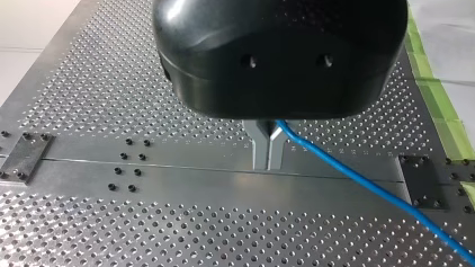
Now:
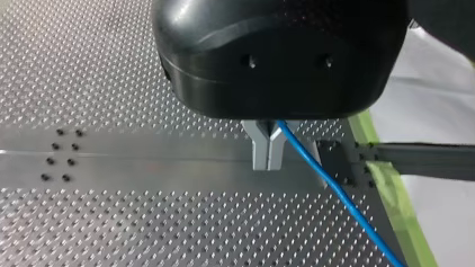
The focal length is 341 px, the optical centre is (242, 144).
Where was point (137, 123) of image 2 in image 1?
[203, 134]
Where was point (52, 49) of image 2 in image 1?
[126, 60]
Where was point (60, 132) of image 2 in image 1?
[129, 142]
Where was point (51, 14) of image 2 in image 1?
[126, 27]
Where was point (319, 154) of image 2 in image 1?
[402, 172]
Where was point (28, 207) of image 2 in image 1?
[95, 217]
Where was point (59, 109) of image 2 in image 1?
[129, 120]
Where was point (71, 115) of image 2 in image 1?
[140, 125]
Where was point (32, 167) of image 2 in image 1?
[101, 176]
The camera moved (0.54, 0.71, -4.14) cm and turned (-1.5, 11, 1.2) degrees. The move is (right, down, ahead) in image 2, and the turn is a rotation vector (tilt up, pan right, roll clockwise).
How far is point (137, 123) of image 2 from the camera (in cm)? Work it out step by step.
Match in image 1: (203, 134)
Lens distortion: small
Corrected for the turn = (203, 134) rotated by (1.5, -11, -1.2) degrees = (134, 126)
Disparity in x = 134 - 137 = -3 px, too small to triangulate
Depth by eye ≈ 60.9 cm
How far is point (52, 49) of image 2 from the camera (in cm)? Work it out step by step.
Match in image 1: (126, 60)
Lens distortion: small
Corrected for the turn = (126, 60) rotated by (1.5, -11, -1.2) degrees = (44, 46)
Disparity in x = 44 - 52 = -8 px, too small to triangulate
Depth by eye ≈ 69.7 cm
